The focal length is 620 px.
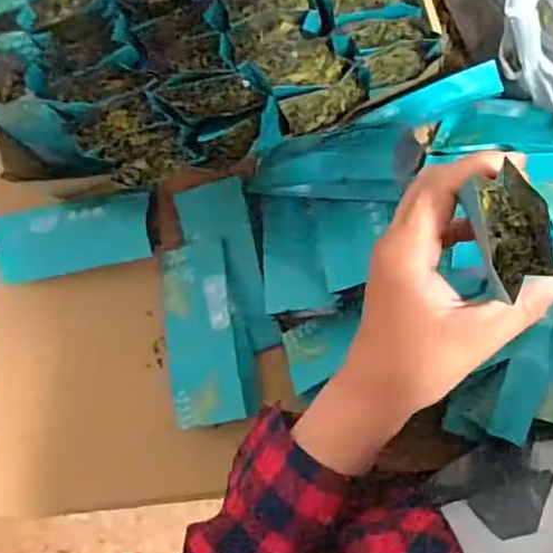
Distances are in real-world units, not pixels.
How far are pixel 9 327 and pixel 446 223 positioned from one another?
387mm

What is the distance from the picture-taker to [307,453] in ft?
1.08

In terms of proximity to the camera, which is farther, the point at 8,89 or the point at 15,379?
the point at 15,379

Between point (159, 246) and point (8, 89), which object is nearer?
point (8, 89)

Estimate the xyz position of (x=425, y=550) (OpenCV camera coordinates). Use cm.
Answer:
(6.8, 12.2, 28.4)

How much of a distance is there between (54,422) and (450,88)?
0.41 meters

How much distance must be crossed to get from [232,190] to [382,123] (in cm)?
12.7

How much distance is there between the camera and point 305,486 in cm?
33.1

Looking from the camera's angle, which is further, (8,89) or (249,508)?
(8,89)

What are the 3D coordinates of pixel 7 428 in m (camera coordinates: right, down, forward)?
(-0.198, 0.112, 0.537)

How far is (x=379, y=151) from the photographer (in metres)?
0.45

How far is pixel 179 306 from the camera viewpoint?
1.617ft

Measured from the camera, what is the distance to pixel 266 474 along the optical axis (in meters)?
0.34

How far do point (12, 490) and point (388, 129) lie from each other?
39.4 centimetres

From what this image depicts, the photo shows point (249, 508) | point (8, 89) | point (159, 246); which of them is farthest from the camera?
point (159, 246)

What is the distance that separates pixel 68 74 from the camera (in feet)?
1.40

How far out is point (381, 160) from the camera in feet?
1.49

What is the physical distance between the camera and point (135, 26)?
397 mm

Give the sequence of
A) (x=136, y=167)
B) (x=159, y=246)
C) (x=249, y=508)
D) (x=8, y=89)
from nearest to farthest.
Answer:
(x=249, y=508) → (x=136, y=167) → (x=8, y=89) → (x=159, y=246)

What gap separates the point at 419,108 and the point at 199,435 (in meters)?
0.33

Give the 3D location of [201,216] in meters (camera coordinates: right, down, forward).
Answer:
(-0.053, -0.048, 0.492)

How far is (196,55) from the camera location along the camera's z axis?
1.330ft

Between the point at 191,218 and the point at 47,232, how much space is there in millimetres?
111
